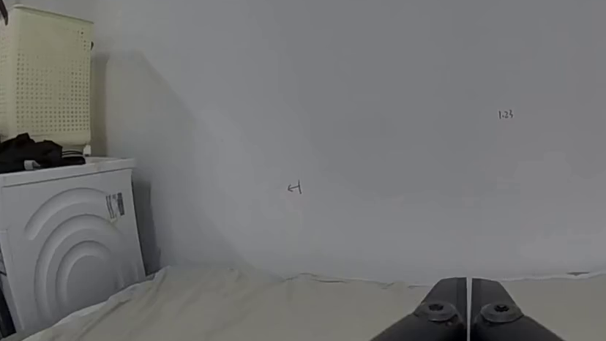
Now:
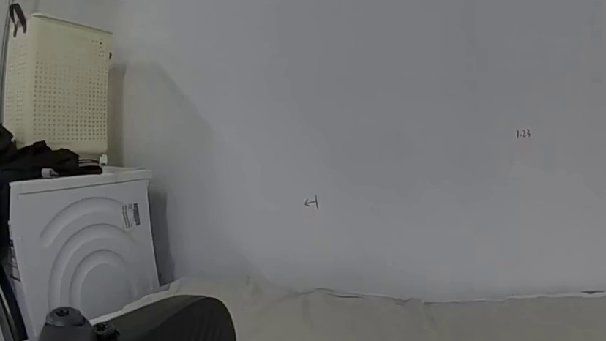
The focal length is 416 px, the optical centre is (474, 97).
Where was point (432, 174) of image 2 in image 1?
[415, 156]
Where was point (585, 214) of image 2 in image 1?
[568, 195]
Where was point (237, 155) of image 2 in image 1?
[220, 141]
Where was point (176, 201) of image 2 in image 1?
[160, 190]
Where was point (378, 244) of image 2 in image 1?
[362, 227]
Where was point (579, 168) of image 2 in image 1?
[562, 149]
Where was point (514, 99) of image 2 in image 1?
[496, 80]
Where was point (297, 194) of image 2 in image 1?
[280, 179]
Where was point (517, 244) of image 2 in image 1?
[500, 225]
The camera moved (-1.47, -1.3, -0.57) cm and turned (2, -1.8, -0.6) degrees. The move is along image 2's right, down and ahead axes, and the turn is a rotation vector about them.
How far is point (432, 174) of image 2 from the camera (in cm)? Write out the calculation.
Match in image 1: (415, 156)
Lens distortion: small
With the camera's turn undone = (415, 156) rotated by (-2, 1.8, 0.6) degrees = (427, 170)
Shift in x = 427 - 432 = -5 px, too small to triangulate
Depth ~ 117.4 cm
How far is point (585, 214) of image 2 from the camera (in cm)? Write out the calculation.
Match in image 1: (568, 195)
Lens distortion: small
With the camera's turn undone = (568, 195) rotated by (-2, 1.8, 0.6) degrees = (582, 212)
Shift in x = 582 - 585 = -3 px, too small to triangulate
Depth ~ 113.6 cm
